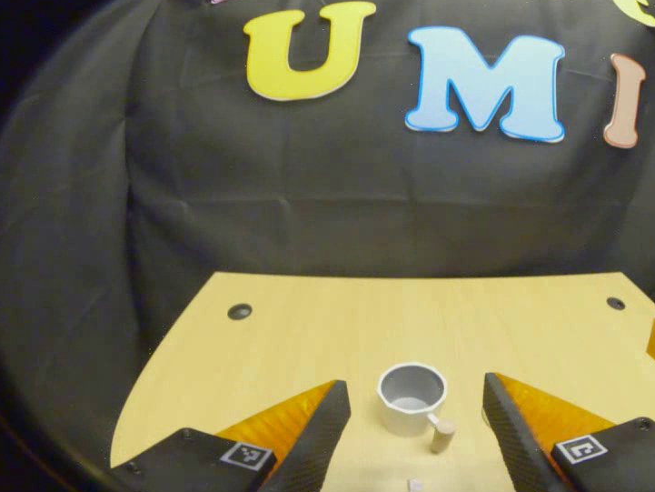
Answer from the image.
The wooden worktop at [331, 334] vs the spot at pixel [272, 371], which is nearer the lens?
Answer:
The spot at pixel [272, 371]
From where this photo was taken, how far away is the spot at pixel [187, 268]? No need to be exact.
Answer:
Approximately 95 centimetres
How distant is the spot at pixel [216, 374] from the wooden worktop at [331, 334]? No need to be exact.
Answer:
Approximately 25 centimetres
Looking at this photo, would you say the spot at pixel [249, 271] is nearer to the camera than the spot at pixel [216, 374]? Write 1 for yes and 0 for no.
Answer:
0
